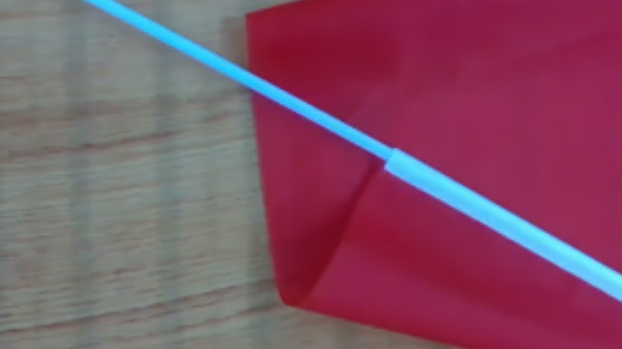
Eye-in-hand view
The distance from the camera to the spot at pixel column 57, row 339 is 42.9 cm.
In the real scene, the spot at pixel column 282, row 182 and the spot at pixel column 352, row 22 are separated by 7.7 cm, point to point.
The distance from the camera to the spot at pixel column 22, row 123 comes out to 43.1 cm.
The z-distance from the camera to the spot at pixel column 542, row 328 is 45.5 cm.
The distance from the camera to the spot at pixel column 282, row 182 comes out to 44.7 cm.
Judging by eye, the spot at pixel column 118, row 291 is 43.4 cm from the camera.
